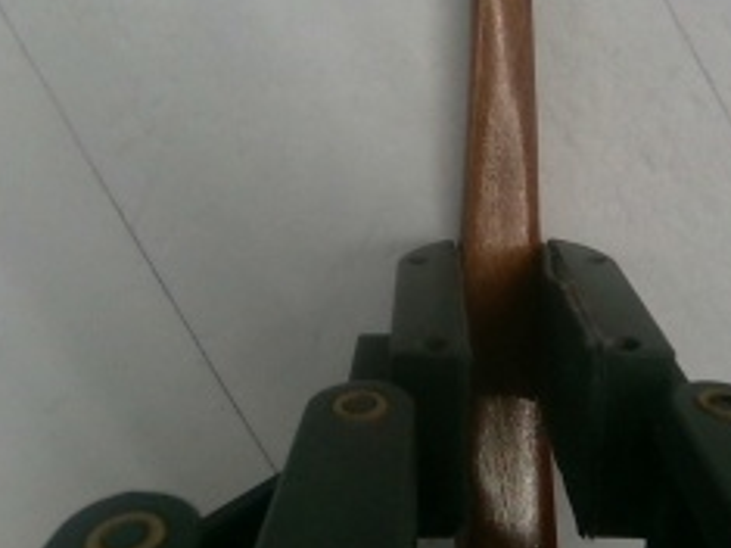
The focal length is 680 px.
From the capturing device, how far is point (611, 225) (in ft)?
0.358

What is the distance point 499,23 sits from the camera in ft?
0.310

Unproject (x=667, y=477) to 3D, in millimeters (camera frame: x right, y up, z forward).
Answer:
(32, -21, 68)

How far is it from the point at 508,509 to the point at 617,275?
0.035 m

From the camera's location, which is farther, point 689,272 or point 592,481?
point 689,272

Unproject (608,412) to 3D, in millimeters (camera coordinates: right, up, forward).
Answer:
(26, -15, 70)

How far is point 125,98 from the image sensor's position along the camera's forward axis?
114 mm

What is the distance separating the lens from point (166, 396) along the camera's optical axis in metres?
0.119

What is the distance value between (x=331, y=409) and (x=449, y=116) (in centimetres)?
5.8

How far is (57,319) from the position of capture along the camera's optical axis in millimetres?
119

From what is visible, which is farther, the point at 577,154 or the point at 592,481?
the point at 577,154

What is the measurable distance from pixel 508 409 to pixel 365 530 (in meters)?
0.041

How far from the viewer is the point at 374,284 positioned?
0.114 metres

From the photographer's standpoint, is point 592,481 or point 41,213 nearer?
point 592,481

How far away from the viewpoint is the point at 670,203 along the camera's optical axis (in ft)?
0.354

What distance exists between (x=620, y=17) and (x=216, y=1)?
2.59 inches

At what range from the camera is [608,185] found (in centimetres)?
10.8

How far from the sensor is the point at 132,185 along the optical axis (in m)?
0.116

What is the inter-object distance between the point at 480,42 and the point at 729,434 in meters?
0.064

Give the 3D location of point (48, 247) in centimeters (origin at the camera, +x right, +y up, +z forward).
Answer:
(-5.2, 0.4, 11.8)
